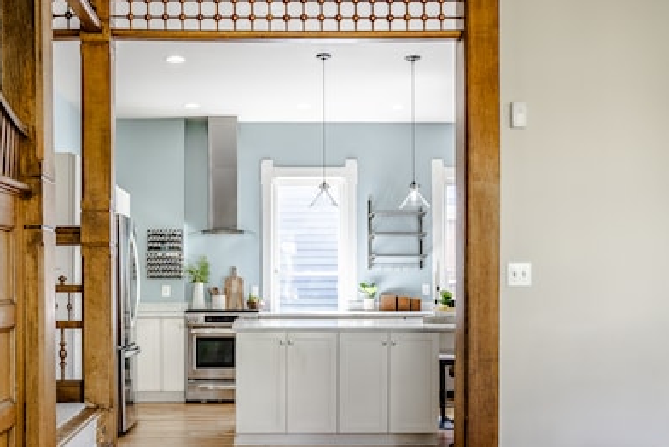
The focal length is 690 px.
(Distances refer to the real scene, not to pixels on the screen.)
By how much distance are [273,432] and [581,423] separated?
2.07 m

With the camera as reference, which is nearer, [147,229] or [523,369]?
[523,369]

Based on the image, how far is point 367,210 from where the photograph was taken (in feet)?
24.7

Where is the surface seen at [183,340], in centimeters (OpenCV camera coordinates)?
(-144, 111, 642)

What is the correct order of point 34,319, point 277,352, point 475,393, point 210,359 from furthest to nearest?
point 210,359 > point 277,352 > point 475,393 > point 34,319

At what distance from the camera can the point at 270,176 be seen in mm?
7421

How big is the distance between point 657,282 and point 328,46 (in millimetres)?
3022

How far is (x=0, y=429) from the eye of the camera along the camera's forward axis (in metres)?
1.81

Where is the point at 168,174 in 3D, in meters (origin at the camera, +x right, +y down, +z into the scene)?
(-1.72, -0.50, 7.04)

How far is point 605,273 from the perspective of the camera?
3203 mm

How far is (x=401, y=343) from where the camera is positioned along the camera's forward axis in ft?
15.1

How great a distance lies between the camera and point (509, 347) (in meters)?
3.12

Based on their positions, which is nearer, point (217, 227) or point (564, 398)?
point (564, 398)

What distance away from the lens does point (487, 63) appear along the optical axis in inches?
125

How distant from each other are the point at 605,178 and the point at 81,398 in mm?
2687

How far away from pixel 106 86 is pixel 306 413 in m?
2.48

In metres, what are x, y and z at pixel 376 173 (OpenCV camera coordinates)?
(0.44, -0.53, 7.56)

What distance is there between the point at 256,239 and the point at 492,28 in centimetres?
455

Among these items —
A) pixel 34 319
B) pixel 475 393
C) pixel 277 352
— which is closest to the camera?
pixel 34 319

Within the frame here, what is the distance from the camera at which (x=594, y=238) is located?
3.21 metres

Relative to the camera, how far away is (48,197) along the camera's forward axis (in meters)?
2.10

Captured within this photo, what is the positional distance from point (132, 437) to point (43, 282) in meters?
3.12

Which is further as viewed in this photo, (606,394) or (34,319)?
(606,394)
